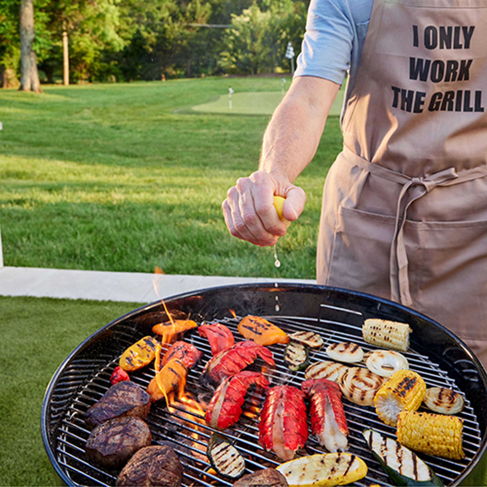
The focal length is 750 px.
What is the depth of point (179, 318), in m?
1.351
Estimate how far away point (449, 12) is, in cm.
127.3
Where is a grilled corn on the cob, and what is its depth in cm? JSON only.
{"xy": [431, 433], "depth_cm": 102.8}
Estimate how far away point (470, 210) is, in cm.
133.7
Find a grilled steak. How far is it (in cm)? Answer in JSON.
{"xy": [117, 441], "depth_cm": 102.7}
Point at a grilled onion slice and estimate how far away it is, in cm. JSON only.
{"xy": [325, 370], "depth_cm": 120.7}
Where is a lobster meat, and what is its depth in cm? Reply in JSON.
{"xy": [283, 421], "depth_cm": 105.7}
